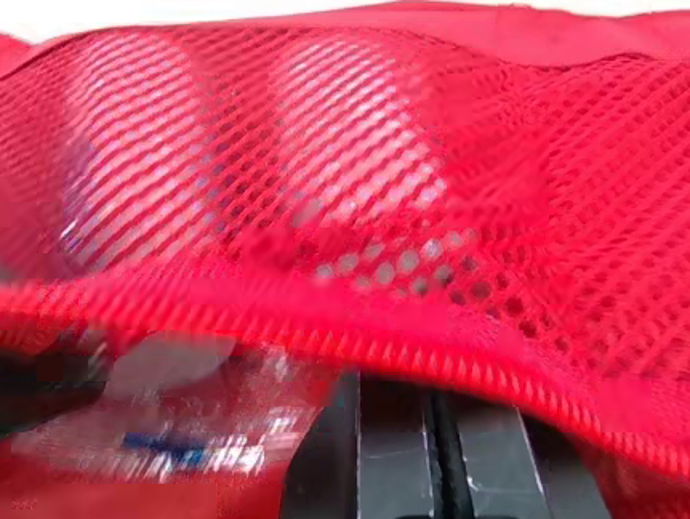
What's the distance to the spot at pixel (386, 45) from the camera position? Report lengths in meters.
Estimated at 0.132 m.

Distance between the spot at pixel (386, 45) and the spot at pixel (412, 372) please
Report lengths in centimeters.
About 8.5 cm apart.

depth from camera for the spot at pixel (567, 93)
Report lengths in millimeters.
I'd say 133 mm.

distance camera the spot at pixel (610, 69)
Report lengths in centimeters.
Depth: 13.7 cm.

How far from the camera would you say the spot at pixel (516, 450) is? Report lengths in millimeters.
Somewhere near 63 mm.

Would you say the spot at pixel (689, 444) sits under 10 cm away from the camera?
Yes.

